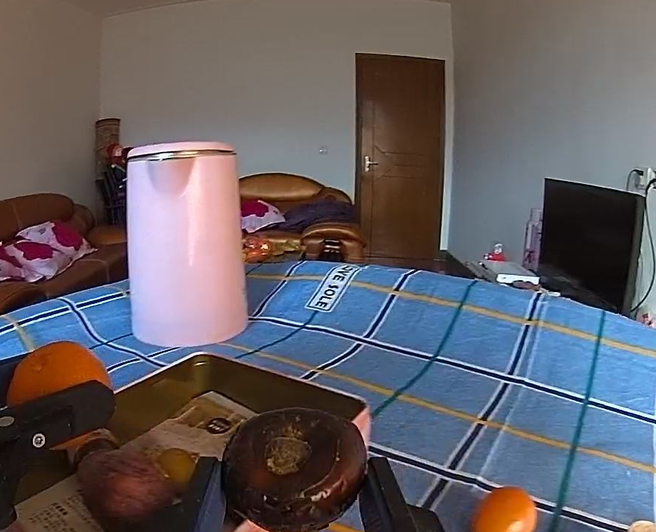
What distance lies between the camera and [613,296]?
146.7cm

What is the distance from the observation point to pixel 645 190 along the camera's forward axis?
1.40 m

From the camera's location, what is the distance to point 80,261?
257.3cm

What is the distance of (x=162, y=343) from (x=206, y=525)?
41.1cm

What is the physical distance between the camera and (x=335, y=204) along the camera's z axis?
3.85 m

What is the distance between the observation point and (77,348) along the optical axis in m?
0.17

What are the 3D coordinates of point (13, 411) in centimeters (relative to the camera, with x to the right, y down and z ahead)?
(-10.3, 4.4, 12.0)

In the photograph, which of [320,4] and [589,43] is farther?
[320,4]

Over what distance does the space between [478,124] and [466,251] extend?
43.66 inches

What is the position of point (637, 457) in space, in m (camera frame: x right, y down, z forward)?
(0.244, 0.132, 0.272)

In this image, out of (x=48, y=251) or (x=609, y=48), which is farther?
(x=48, y=251)

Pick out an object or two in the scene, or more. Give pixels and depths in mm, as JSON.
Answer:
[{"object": "pink rectangular tin", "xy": [284, 394], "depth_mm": 305}, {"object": "dark brown round fruit", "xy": [293, 469], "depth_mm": 101}]

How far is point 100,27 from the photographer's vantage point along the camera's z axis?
3953mm

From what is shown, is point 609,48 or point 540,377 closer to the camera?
point 540,377

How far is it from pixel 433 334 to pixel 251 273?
286mm

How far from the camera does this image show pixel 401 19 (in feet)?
13.34

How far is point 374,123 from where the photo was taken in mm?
4313

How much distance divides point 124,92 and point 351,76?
88.26 inches
